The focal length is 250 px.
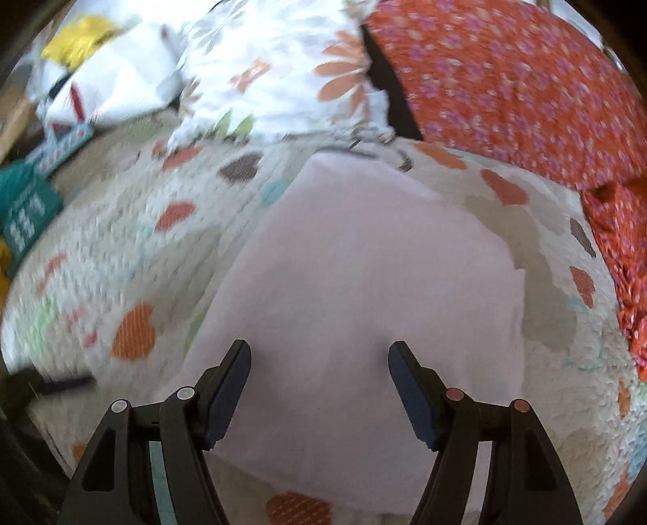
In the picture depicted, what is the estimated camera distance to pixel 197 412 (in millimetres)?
65

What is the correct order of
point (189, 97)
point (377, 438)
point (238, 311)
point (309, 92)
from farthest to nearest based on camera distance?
1. point (189, 97)
2. point (309, 92)
3. point (238, 311)
4. point (377, 438)

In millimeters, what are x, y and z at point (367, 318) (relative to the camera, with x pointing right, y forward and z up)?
(27, 137, -23)

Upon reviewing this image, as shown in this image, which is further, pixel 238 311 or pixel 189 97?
pixel 189 97

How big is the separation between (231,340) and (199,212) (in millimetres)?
215

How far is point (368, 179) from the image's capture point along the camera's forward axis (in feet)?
0.734

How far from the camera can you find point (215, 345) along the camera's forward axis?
12.3 centimetres

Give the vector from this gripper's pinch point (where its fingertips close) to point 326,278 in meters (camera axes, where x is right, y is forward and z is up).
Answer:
(0.003, 0.021, 0.036)

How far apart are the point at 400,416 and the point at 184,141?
1.771 feet

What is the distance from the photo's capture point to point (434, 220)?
0.191 m

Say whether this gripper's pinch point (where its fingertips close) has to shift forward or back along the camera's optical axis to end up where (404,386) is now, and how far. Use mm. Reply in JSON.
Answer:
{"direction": "back", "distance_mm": 39}

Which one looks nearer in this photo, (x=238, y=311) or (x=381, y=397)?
(x=381, y=397)

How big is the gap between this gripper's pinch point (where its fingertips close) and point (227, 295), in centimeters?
6.4

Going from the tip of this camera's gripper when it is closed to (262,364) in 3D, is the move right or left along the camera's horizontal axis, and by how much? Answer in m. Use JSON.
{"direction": "left", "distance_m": 0.031}

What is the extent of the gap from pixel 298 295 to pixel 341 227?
64 mm

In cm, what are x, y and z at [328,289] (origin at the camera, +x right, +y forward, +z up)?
(0.5, 14.6, -0.7)

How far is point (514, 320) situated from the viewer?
0.451 ft

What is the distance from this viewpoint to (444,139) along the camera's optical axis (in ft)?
1.266

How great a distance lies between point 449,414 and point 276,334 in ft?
0.305

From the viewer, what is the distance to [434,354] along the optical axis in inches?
4.88

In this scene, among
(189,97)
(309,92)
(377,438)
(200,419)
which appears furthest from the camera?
(189,97)

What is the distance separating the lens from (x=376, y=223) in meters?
0.181

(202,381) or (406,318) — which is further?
(406,318)

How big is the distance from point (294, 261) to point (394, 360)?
0.085 meters

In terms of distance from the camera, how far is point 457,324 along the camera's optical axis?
134 mm

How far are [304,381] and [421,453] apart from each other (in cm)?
7.4

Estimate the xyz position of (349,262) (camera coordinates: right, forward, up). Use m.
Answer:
(0.019, 0.157, 0.010)
